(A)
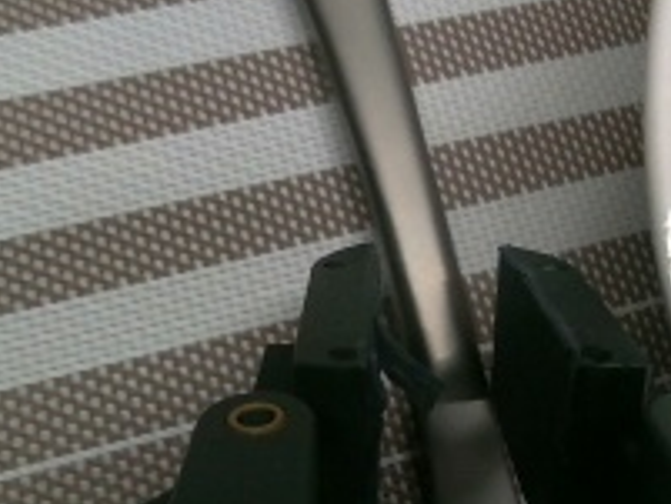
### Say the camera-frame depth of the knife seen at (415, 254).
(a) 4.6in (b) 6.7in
a

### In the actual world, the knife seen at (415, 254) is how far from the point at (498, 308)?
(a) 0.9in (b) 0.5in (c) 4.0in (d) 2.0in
a

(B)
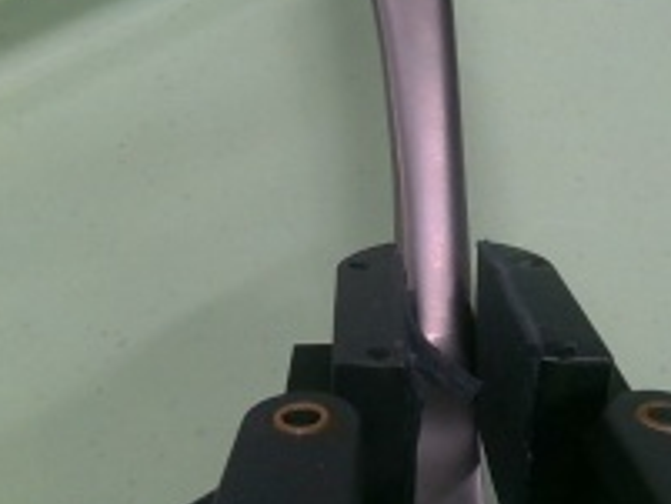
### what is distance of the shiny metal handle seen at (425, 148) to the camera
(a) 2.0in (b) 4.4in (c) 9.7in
b

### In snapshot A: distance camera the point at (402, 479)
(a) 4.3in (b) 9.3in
a

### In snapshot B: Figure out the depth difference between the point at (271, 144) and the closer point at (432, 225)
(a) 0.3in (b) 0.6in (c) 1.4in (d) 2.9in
c

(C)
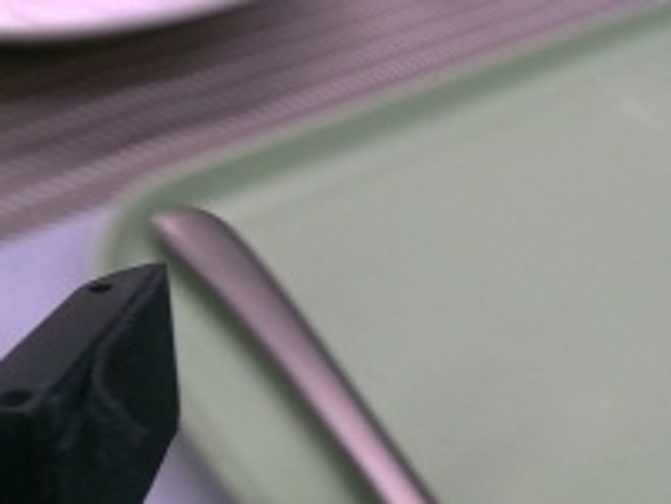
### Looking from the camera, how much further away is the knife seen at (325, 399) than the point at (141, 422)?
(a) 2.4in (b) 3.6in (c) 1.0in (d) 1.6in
a

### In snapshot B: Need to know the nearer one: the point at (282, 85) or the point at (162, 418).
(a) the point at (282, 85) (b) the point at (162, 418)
b

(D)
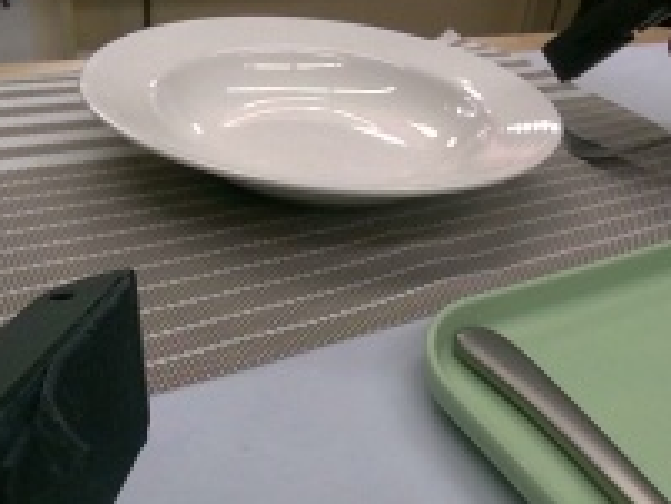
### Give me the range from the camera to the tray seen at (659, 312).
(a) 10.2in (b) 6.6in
a

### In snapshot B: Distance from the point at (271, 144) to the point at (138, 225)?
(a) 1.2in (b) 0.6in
a

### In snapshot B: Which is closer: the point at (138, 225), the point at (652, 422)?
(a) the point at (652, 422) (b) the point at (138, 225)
a

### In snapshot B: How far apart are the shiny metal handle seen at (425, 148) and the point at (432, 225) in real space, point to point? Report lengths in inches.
0.5in

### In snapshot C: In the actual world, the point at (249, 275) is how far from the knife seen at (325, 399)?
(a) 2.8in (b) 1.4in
b

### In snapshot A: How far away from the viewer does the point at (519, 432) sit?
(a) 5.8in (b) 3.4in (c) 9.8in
b

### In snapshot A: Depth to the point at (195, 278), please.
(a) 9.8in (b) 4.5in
b

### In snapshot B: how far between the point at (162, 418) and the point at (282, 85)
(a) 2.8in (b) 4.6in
a

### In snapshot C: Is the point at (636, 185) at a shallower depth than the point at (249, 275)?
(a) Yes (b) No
b

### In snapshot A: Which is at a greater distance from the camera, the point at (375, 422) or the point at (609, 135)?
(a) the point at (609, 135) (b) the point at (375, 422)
a

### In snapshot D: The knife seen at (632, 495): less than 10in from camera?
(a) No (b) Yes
b

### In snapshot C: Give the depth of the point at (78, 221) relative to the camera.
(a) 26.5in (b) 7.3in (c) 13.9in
b

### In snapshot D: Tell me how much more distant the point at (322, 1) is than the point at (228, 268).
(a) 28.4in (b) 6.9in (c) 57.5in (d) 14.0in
c

